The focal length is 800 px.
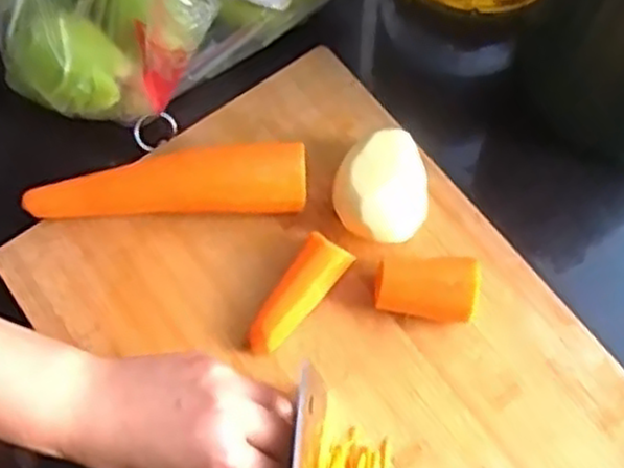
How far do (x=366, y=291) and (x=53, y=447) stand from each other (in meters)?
0.205

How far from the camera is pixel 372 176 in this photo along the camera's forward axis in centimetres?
48.3

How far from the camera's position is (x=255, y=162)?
0.483m

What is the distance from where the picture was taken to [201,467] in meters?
0.375

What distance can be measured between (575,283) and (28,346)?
1.129ft

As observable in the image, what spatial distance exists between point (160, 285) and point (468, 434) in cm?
21.0

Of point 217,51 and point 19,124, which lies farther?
point 19,124

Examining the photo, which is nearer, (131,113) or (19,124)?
(131,113)

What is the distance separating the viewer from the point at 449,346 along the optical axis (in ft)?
1.589

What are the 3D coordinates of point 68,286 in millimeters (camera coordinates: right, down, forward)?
(-151, 33, 493)

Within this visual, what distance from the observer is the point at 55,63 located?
1.634ft

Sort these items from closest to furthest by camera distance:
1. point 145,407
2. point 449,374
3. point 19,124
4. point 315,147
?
1. point 145,407
2. point 449,374
3. point 315,147
4. point 19,124

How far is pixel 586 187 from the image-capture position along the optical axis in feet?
1.791

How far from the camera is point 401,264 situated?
0.479 meters

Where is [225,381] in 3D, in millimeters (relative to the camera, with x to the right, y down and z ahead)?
(-43, 73, 393)

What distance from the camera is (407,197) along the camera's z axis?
19.37 inches

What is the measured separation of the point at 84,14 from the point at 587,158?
0.348 meters

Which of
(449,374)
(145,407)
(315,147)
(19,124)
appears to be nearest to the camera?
(145,407)

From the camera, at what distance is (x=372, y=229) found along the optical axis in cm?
48.1

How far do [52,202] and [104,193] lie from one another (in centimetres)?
3.3

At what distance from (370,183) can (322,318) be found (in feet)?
0.287

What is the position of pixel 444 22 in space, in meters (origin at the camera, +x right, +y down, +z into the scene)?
(0.105, -0.167, 0.627)
